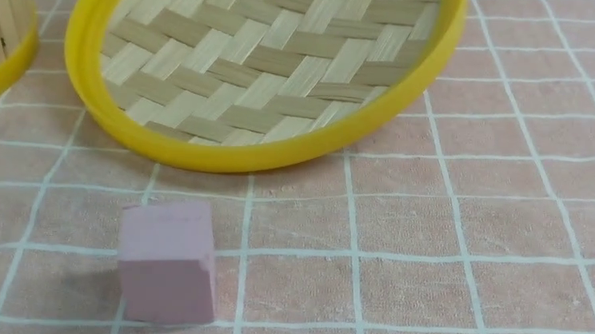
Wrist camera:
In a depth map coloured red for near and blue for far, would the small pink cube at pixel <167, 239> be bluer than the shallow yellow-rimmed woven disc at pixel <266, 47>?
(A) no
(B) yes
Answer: (A) no
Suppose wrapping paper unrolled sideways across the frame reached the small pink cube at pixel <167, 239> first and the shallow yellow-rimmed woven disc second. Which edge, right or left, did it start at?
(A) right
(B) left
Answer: (B) left
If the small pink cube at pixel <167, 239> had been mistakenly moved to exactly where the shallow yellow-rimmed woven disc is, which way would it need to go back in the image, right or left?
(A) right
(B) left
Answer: (B) left
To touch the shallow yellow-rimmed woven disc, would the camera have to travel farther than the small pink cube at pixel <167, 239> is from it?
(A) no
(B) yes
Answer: (B) yes
